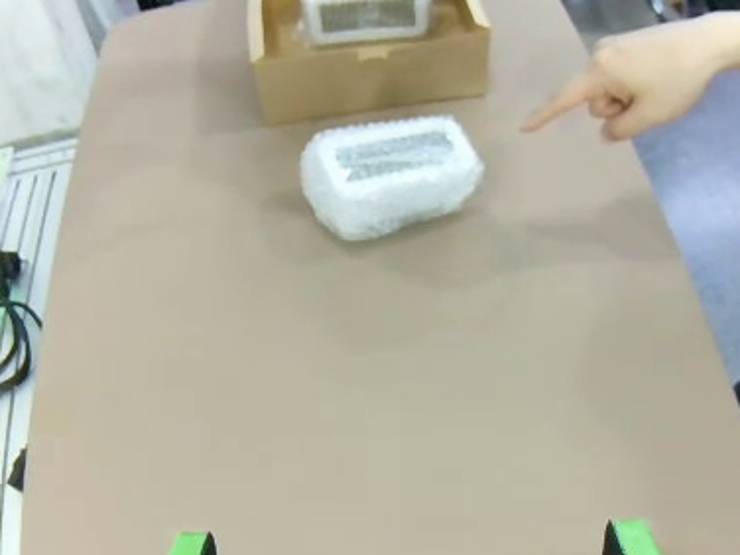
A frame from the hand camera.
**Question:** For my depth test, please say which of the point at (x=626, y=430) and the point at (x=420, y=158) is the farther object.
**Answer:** point at (x=420, y=158)

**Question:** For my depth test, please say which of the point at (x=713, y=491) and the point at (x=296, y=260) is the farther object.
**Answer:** point at (x=296, y=260)

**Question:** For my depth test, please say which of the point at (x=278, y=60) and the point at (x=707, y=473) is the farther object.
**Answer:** point at (x=278, y=60)

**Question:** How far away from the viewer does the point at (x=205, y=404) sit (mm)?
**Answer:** 572

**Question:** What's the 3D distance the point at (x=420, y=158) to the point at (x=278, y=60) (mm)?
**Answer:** 184

